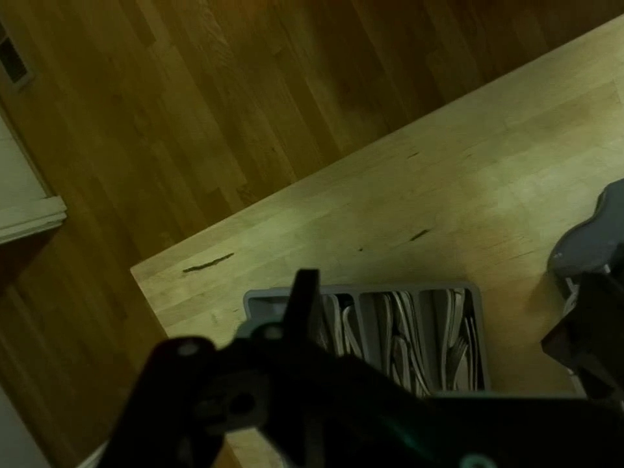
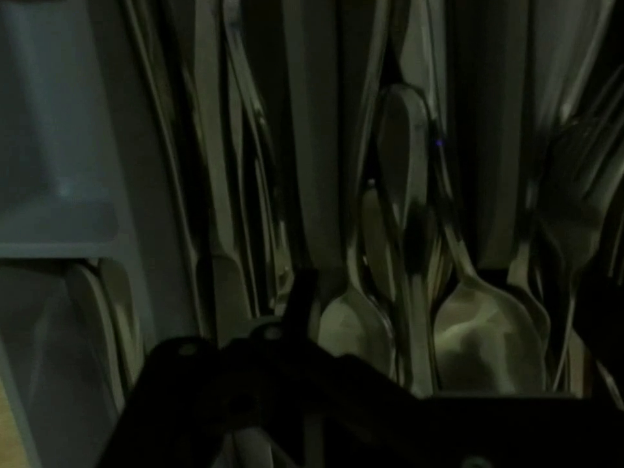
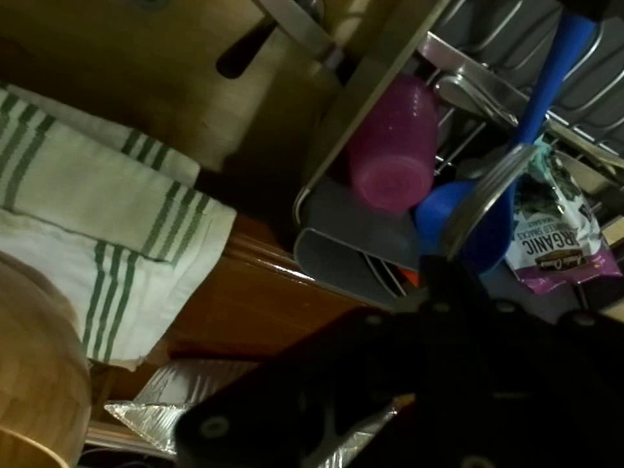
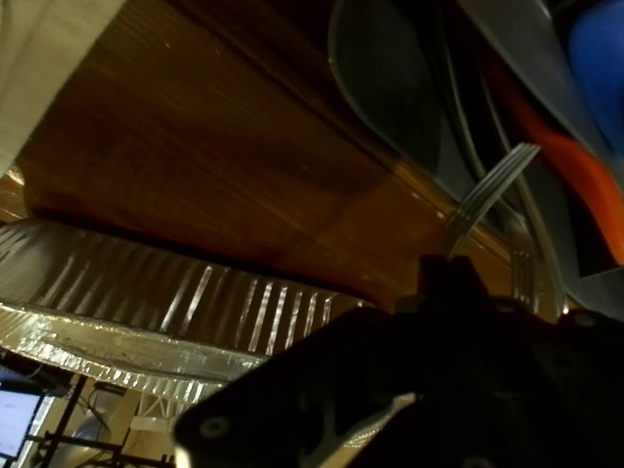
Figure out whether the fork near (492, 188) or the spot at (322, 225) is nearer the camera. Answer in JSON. {"result": "fork near (492, 188)"}
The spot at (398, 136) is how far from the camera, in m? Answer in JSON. {"result_m": 0.19}
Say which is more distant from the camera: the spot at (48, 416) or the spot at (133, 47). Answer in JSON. {"result": "spot at (48, 416)"}
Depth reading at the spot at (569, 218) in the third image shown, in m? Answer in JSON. {"result_m": 0.35}
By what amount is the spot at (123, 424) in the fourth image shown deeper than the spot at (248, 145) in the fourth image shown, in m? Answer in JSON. {"result_m": 2.18}
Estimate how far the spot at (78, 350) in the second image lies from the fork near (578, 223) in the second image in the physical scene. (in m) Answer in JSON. {"result_m": 0.22}
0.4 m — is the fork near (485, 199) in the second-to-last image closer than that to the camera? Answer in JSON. {"result": true}
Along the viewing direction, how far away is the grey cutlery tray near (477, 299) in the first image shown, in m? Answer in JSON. {"result_m": 0.43}
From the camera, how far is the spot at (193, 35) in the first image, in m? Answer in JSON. {"result_m": 1.54}
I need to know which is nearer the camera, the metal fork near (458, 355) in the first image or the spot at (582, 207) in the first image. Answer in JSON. {"result": "spot at (582, 207) in the first image"}
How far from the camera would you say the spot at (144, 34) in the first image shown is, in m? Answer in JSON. {"result_m": 1.61}
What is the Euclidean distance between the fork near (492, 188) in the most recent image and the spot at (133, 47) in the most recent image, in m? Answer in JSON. {"result_m": 0.15}
